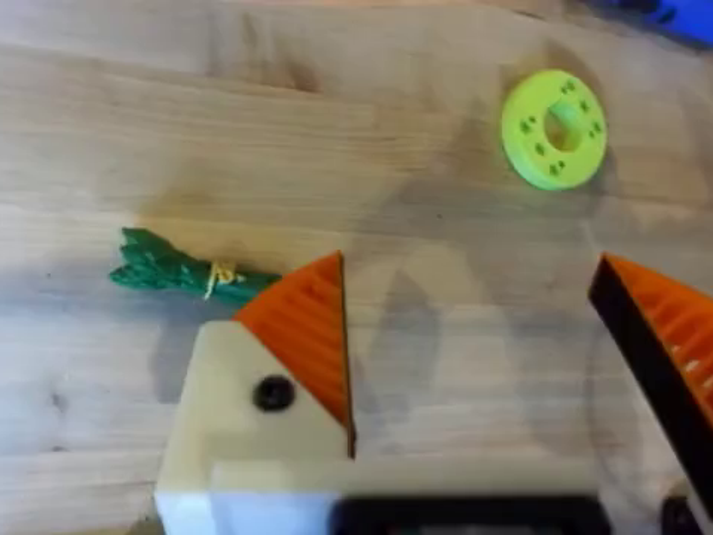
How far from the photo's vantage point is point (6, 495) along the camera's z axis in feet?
0.924

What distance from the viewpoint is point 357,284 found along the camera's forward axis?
372 mm

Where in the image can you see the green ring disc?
(554, 127)

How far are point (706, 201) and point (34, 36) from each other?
0.559 meters

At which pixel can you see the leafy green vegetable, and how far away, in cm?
(189, 274), 30.6 cm

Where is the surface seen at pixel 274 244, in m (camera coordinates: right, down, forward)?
(-0.054, -0.015, 0.354)

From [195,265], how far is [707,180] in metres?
0.479

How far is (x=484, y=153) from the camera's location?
427 mm

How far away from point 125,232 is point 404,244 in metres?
0.186

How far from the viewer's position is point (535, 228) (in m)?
0.435

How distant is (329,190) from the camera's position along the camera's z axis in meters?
0.374

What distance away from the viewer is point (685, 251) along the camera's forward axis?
494mm

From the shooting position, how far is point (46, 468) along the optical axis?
0.951 feet

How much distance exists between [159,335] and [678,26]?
1.660ft

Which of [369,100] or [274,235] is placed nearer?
[274,235]

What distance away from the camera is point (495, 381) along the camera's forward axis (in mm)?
402

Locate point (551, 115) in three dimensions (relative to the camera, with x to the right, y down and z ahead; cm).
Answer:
(15.8, -12.3, 44.3)

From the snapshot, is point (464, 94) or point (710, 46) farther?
point (710, 46)
